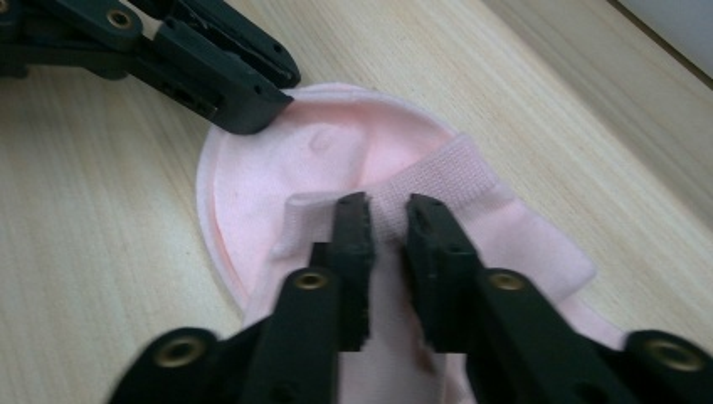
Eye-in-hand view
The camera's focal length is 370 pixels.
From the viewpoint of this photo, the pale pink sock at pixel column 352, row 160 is 10.2cm away.
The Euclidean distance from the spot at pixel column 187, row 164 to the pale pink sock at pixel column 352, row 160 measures 6.4cm.
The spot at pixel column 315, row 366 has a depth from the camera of 4.9cm.
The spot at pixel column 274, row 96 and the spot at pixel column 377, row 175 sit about 4.0cm from each other.
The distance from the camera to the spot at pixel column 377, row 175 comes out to 10.2cm.
